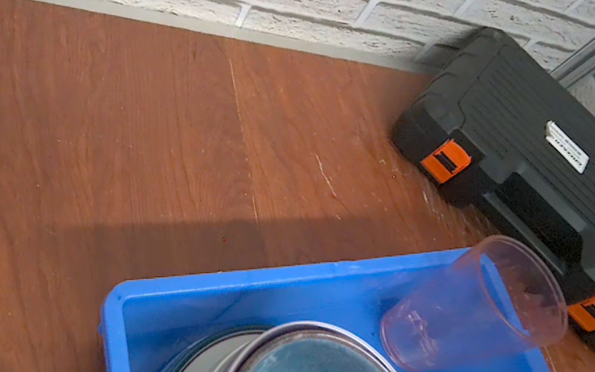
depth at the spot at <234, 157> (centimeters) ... 52.8
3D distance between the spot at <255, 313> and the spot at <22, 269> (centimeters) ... 19.9
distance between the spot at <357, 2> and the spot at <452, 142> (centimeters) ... 22.4
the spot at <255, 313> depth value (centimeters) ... 41.8
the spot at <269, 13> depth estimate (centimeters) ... 65.4
